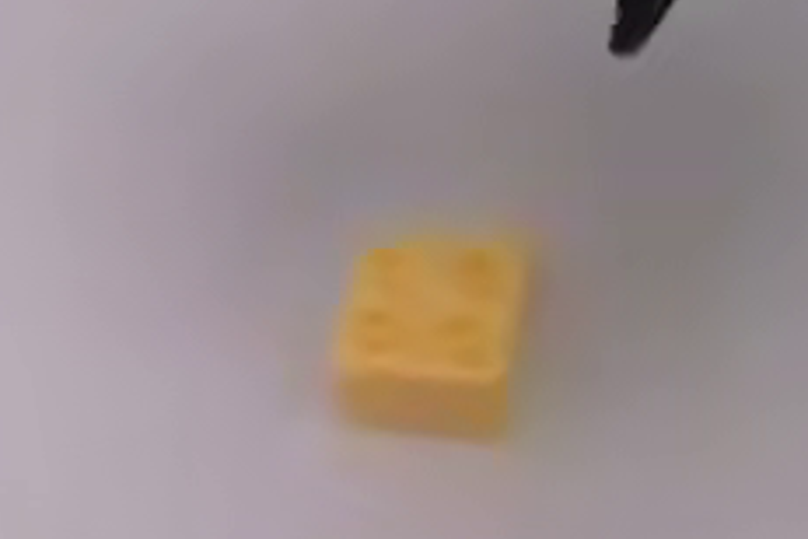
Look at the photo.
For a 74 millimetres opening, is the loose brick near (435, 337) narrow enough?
Yes

